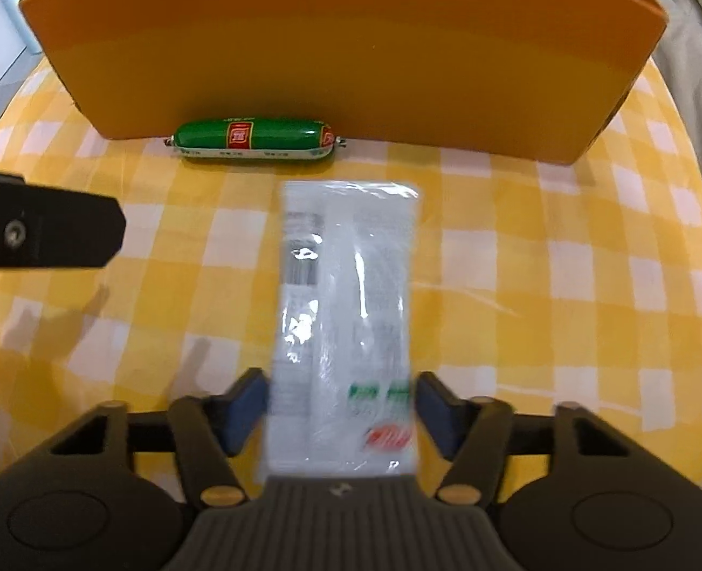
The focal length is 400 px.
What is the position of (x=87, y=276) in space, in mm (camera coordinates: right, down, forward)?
(-137, -5, 178)

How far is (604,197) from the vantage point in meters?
0.20

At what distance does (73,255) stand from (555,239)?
0.669ft

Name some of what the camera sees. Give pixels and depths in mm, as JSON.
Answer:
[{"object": "yellow-and-white checked cloth", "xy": [591, 255], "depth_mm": 187}, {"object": "green sausage", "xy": [254, 139], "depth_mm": 185}, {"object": "orange box", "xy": [349, 39], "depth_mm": 147}, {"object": "silver-white packet", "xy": [343, 331], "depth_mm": 148}]

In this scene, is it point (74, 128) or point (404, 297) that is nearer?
point (404, 297)

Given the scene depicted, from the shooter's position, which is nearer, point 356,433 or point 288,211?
point 356,433

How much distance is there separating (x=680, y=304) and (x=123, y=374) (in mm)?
300

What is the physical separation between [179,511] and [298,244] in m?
0.12

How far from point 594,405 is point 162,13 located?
0.26 metres

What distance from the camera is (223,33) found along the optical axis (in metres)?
0.14

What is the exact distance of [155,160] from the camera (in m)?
0.20

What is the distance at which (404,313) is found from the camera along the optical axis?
15.3cm

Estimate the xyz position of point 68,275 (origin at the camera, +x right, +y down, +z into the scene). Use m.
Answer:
(-0.151, -0.005, 0.178)

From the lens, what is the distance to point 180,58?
0.15 m

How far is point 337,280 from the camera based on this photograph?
155mm

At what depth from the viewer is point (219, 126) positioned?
187mm

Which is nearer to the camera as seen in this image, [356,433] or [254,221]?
[356,433]

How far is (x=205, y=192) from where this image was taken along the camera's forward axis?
196 millimetres
